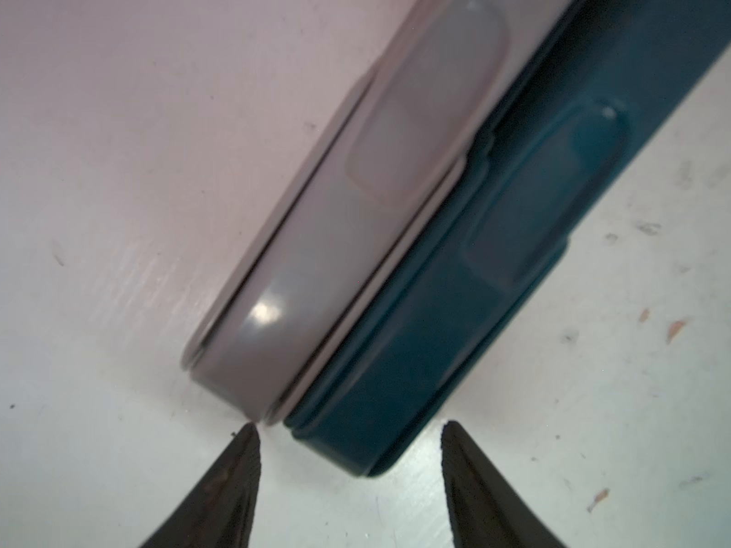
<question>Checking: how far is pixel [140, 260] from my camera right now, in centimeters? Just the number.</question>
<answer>8.7</answer>
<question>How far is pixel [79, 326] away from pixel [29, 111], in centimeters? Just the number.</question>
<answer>5.8</answer>
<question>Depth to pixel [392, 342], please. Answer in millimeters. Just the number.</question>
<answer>67</answer>
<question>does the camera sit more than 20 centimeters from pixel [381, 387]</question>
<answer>no</answer>
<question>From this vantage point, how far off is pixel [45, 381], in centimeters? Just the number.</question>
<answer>9.2</answer>
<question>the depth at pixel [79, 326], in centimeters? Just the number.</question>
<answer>9.0</answer>
